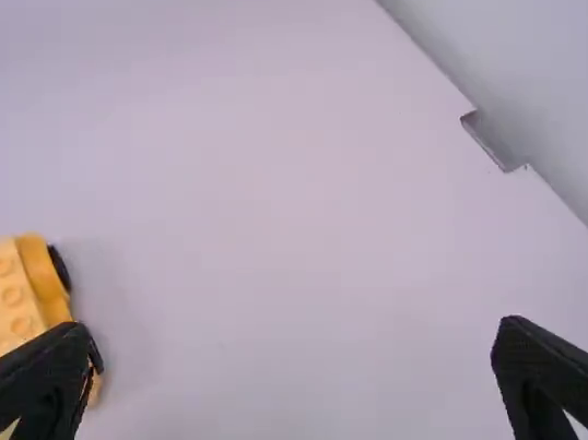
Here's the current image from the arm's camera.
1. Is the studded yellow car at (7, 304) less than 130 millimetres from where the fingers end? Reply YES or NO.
NO
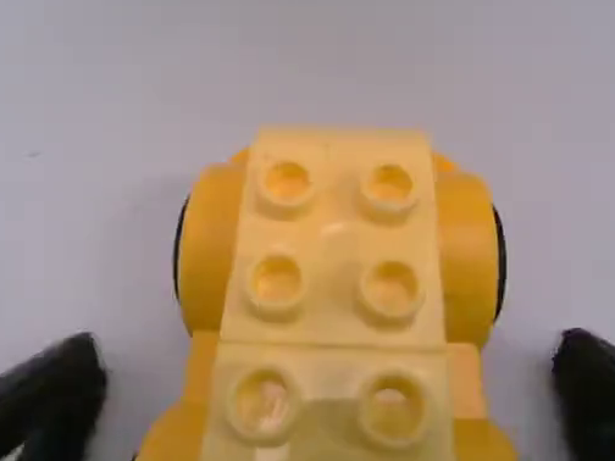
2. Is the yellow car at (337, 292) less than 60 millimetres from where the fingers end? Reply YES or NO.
YES
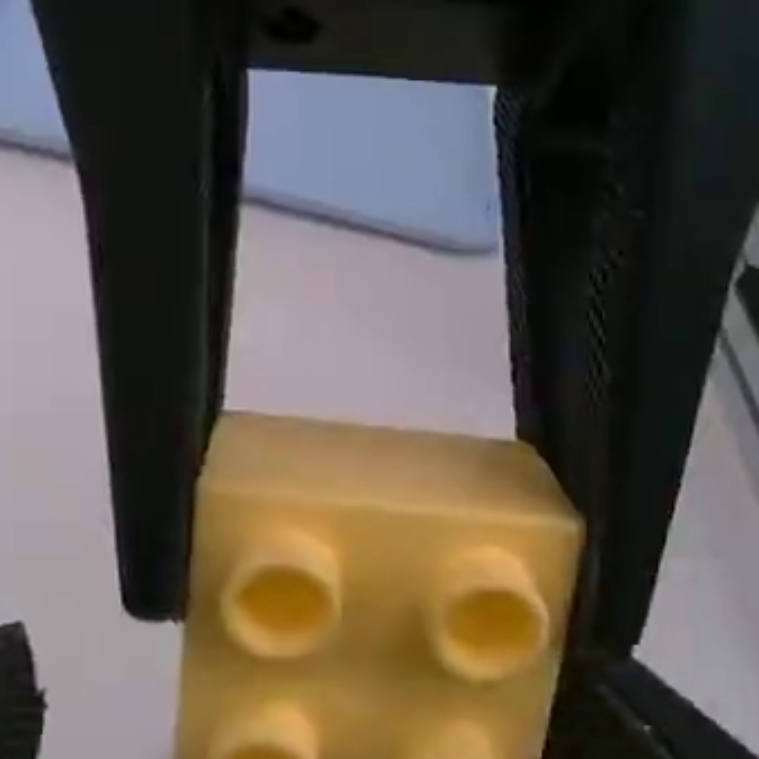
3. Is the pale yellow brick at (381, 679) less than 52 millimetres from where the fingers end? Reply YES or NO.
YES
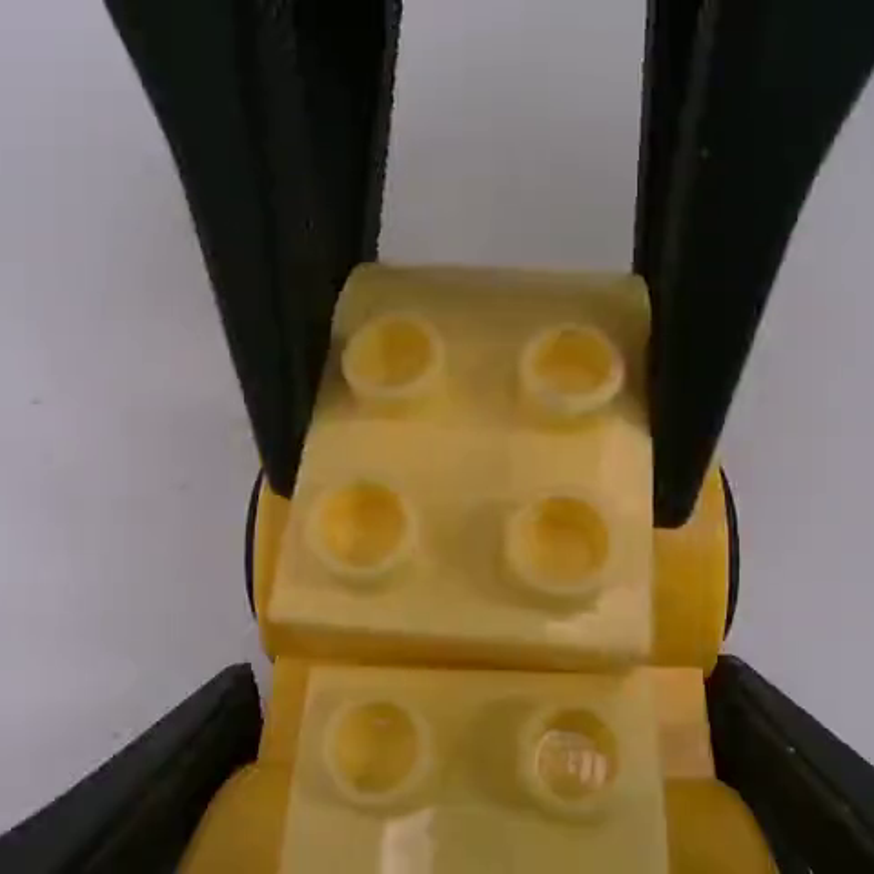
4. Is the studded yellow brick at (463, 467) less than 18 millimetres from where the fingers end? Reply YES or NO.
NO
